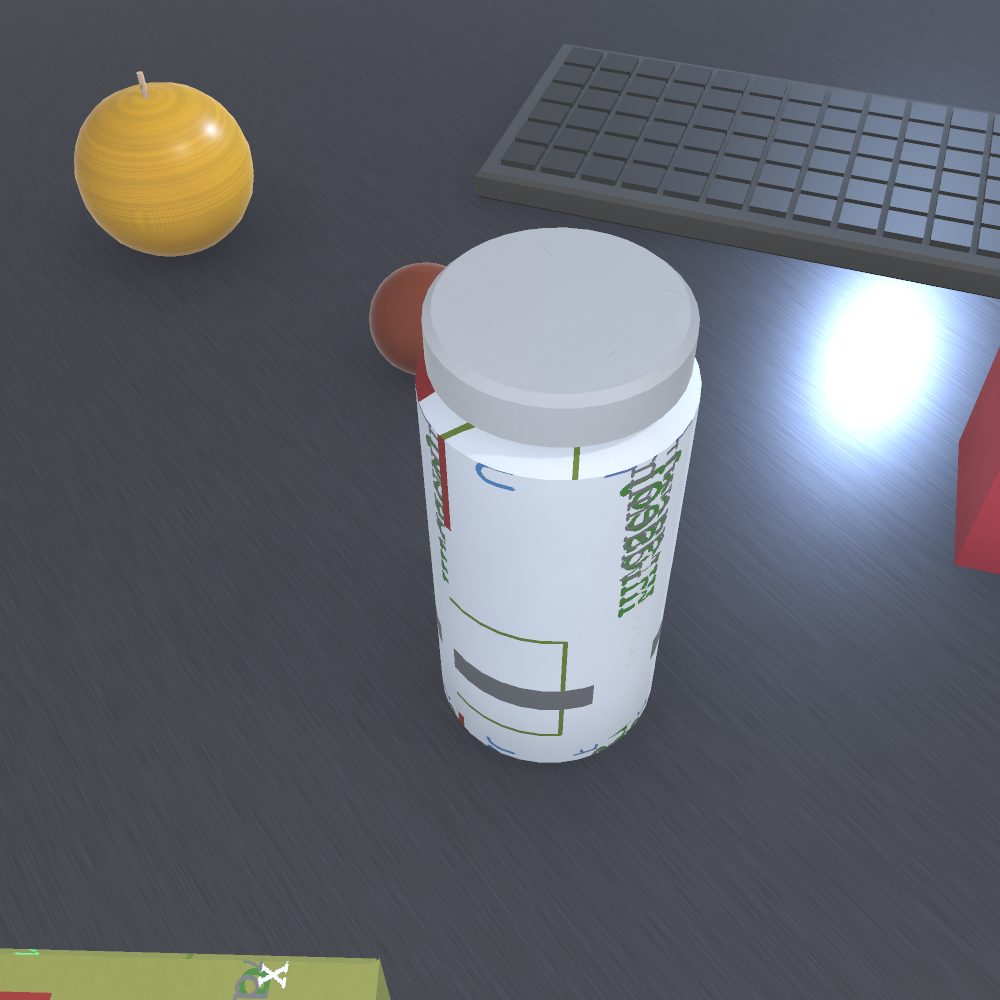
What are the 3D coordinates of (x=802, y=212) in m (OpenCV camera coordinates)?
(0.130, -0.123, 0.478)

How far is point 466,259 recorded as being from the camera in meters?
0.25

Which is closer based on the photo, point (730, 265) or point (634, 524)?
point (634, 524)

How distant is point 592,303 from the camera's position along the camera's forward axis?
23.6 cm

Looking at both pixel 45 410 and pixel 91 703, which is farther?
pixel 45 410

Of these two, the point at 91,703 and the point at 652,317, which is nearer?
the point at 652,317

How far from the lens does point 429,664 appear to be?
0.35 m

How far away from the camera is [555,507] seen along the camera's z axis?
236 millimetres

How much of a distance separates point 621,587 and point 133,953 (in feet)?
0.55

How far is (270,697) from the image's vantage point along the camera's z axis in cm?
34.3

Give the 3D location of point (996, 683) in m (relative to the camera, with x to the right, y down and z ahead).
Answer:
(0.153, 0.056, 0.343)

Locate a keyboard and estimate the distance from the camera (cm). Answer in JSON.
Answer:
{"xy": [759, 166], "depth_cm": 50.7}

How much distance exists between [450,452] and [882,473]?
0.22 m

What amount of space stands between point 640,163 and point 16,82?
1.113 feet

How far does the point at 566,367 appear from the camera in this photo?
0.22 meters

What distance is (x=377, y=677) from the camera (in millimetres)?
347

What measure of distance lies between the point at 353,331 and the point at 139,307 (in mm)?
93

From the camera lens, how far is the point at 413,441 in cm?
41.4
